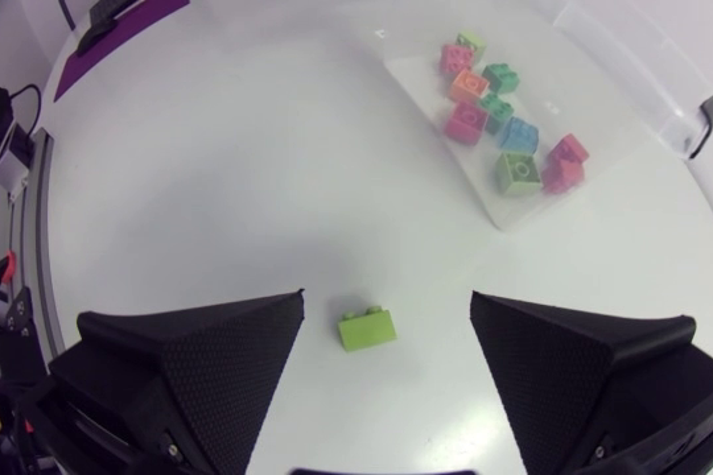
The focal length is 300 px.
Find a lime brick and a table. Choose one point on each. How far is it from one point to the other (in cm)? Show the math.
Lime brick: pixel (367, 326), depth ≈ 16.8 cm
Table: pixel (218, 172), depth ≈ 23.0 cm
Offset across the image ≈ 17.3 cm
Depth offset = 23.0 − 16.8 = 6.2 cm
Total distance = √(offset across the image² + depth offset²) = √(17.3² + 6.2²) = 18.4 cm
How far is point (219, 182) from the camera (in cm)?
22.6
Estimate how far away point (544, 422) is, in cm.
5.6
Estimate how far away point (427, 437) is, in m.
0.170
